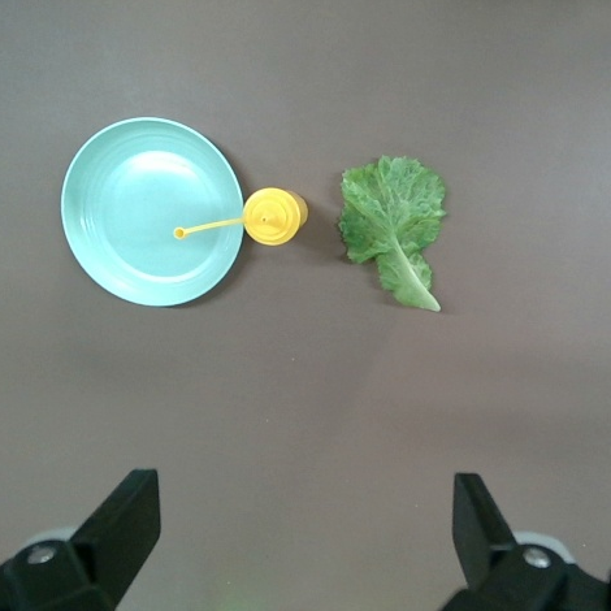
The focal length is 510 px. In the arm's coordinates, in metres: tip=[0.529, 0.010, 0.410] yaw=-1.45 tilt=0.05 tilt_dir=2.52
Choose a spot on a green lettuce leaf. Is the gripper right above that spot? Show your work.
Green lettuce leaf: pixel (390, 215)
Going straight down, the gripper lands at: (343, 298)
Offset right in the image ~ 0.052 m
Offset up in the image ~ 0.091 m
Image right, in the arm's axes = (cos(yaw), sin(yaw)) = (cos(-1.45), sin(-1.45)) = (0.121, -0.993)
Image up, in the arm's axes = (-sin(yaw), cos(yaw)) = (0.993, 0.121)
Move = offset right * image right + offset up * image up = 0.052 * (0.121, -0.993) + 0.091 * (0.993, 0.121) = (0.097, -0.041) m
Target = tip + move = (0.529, 0.010) + (0.097, -0.041) = (0.626, -0.031) m
Length of the move = sqrt(0.097**2 + (-0.041)**2) = 0.105 m
Lined up (within 0.02 m)? 0.105 >= 0.02, so no
